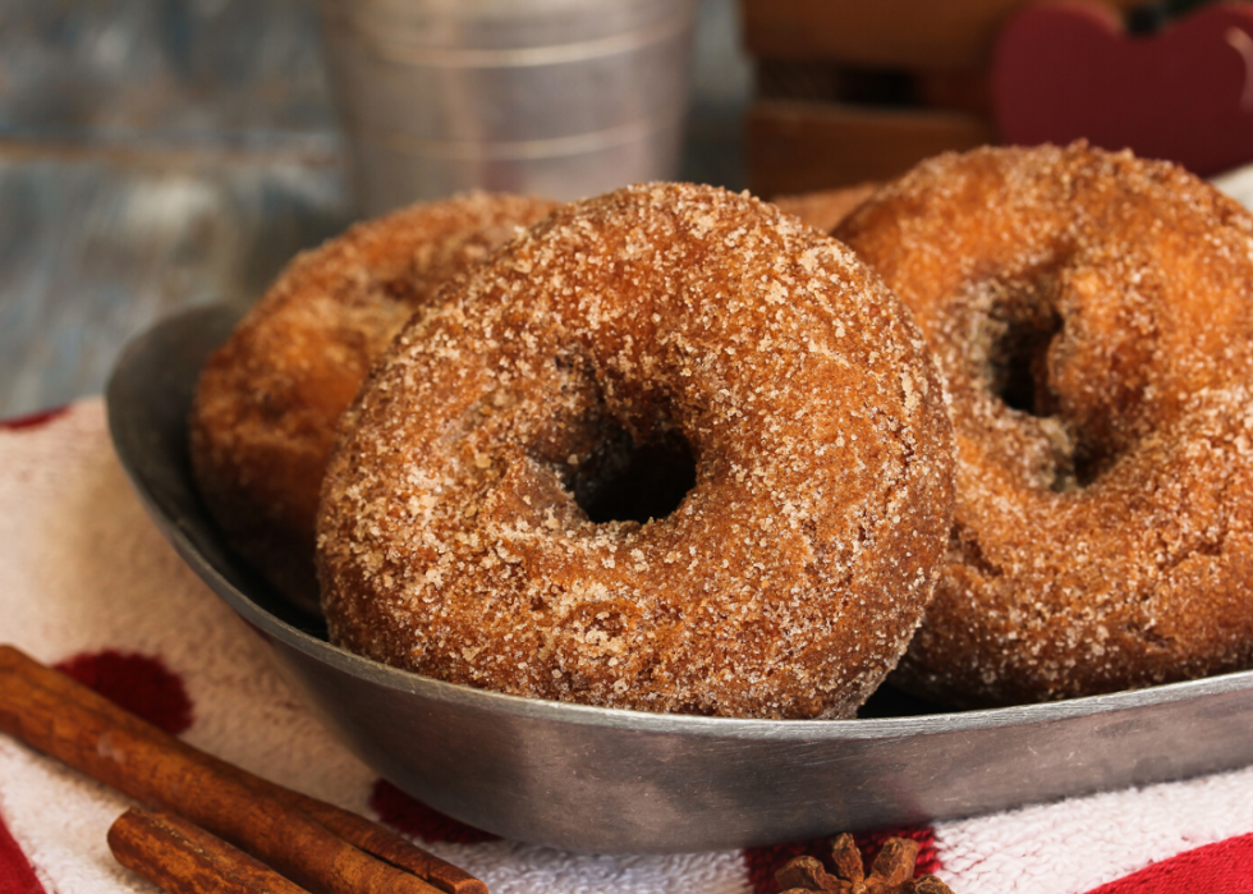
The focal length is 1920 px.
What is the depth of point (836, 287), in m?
0.252
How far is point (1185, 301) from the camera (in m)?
0.272
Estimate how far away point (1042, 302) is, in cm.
28.0
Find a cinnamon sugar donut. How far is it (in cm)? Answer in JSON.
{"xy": [620, 389], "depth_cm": 26.1}
